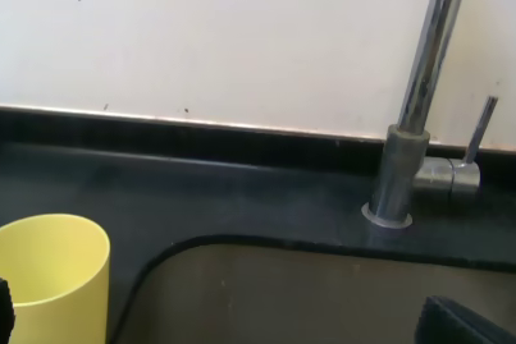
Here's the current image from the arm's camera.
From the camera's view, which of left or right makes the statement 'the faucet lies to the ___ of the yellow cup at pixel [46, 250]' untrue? left
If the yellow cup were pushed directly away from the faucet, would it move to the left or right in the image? left
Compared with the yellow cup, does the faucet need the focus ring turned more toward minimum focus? no
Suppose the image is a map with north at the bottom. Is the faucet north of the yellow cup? no
